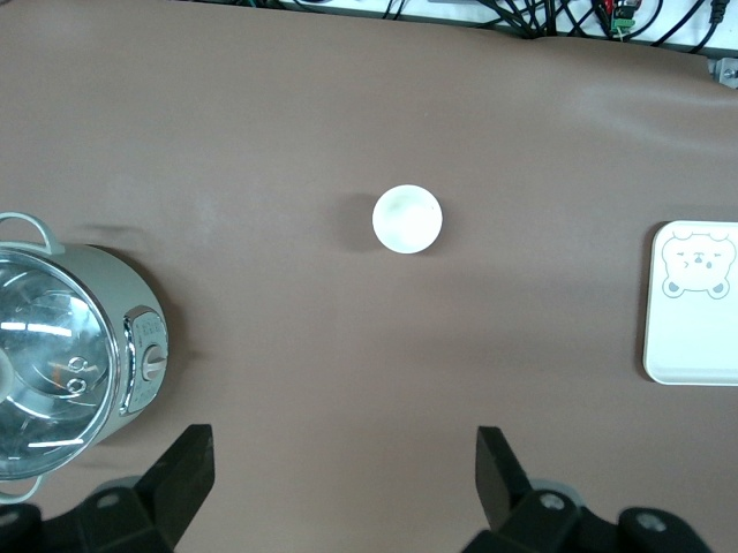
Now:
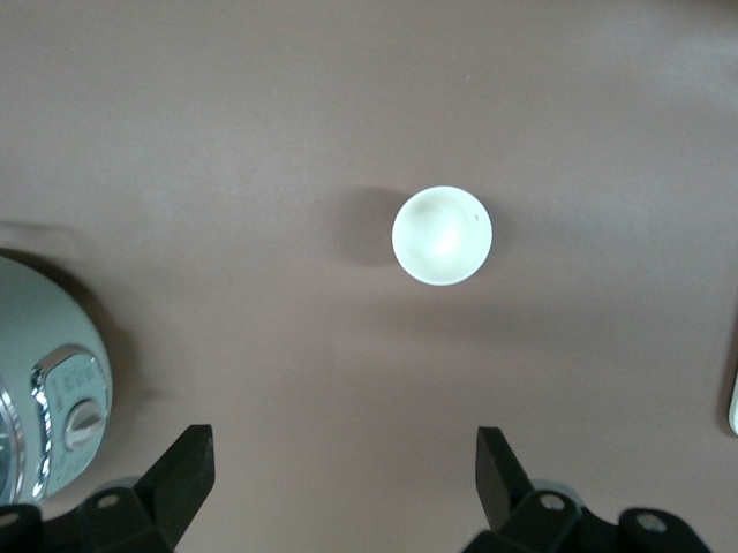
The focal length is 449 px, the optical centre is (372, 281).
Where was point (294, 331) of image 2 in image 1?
[304, 302]
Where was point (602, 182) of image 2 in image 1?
[528, 185]
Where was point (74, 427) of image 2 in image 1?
[148, 362]
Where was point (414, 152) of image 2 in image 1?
[389, 168]
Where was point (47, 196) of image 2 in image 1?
[126, 206]
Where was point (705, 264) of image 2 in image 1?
[611, 244]
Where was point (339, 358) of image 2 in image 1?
[338, 323]
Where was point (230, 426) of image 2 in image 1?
[255, 379]
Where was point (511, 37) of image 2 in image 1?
[454, 87]
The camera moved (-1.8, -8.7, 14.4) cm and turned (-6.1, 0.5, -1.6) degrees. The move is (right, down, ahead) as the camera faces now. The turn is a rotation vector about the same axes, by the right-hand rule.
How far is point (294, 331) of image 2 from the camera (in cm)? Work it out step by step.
Same point in image 1: (304, 302)
Lens distortion: small
With the camera's turn undone = (304, 302) rotated by (6.1, -0.5, 1.6) degrees = (300, 252)
Shift in y = 252 - 331 = -79 px
Pixels from centre = 252 - 281 = -29 px
Depth = (focal length * move down - pixels from centre * move ahead) / shift = (449 * (-8.7) - (-29) * 14.4) / (-79) = (-3906.3 - (-417.6)) / (-79) = -3488.7 / (-79) = 44.2 cm
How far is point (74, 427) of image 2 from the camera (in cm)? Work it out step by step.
Same point in image 1: (148, 362)
Lens distortion: small
With the camera's turn undone = (148, 362) rotated by (6.1, -0.5, 1.6) degrees = (144, 307)
Shift in y = 307 - 427 = -120 px
Pixels from centre = 307 - 281 = 26 px
Depth = (focal length * move down - pixels from centre * move ahead) / shift = (449 * (-8.7) - 26 * 14.4) / (-120) = (-3906.3 - 374.4) / (-120) = -4280.7 / (-120) = 35.7 cm
